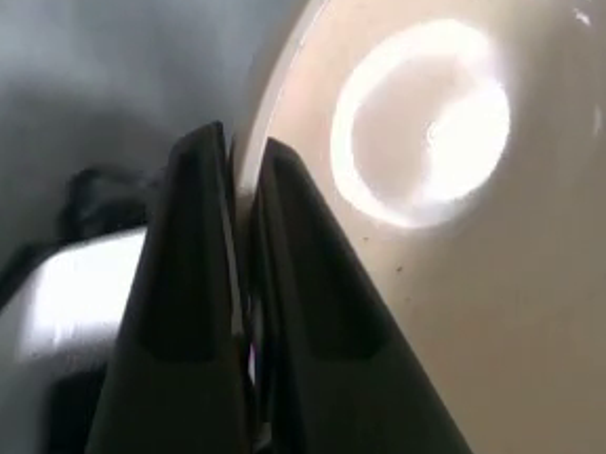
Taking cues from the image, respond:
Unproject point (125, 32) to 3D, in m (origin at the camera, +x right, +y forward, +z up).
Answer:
(-0.194, 0.713, 0.212)

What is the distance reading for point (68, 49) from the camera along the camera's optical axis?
68.0cm

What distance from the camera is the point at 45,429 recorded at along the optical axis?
507mm

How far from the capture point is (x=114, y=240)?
506 mm

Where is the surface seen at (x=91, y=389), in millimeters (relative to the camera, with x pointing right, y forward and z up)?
(-164, 515, -126)

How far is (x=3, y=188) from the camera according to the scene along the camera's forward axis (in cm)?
66.1

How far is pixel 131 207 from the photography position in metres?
0.55

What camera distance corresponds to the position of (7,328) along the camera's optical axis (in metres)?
0.48

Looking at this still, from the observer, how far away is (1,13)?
0.64m

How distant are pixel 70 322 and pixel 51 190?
23.8cm

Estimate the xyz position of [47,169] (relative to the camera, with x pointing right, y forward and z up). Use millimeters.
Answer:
(-269, 684, 60)

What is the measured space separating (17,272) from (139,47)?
0.34m

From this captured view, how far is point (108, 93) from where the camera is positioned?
2.331 feet

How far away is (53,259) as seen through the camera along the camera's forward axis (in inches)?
19.12
